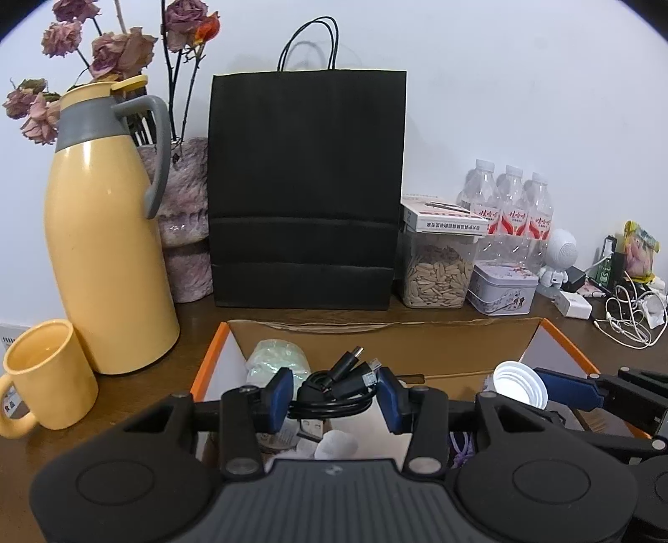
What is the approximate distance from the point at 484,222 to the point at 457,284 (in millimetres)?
111

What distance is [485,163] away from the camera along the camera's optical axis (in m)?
0.43

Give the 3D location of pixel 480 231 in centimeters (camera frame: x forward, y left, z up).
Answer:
(35.0, -18.2, 8.8)

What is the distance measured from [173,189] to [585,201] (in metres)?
0.77

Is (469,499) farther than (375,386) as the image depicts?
No

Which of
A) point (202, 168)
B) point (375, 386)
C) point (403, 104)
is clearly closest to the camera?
point (375, 386)

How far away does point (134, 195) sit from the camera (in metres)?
0.24

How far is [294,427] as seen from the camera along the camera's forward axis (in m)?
0.19

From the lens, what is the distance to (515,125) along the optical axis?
1.384 ft

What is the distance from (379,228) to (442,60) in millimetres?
328

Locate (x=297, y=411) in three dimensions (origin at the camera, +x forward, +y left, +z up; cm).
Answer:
(13.7, 1.7, -5.1)

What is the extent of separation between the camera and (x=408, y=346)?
11.35 inches

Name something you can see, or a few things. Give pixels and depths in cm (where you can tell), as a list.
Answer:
- coiled black cable (334, 390)
- open cardboard box (375, 329): 27.7 cm
- yellow jug (109, 230): 23.2 cm
- black paper bag (307, 188): 37.3 cm
- plain white wall (501, 104): 40.6 cm
- yellow mug (45, 376)

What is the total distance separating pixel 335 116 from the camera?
332 millimetres

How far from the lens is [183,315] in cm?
40.6

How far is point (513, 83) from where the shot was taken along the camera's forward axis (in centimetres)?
38.3

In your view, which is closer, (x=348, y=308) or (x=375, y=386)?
(x=375, y=386)

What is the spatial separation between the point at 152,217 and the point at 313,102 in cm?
23.4
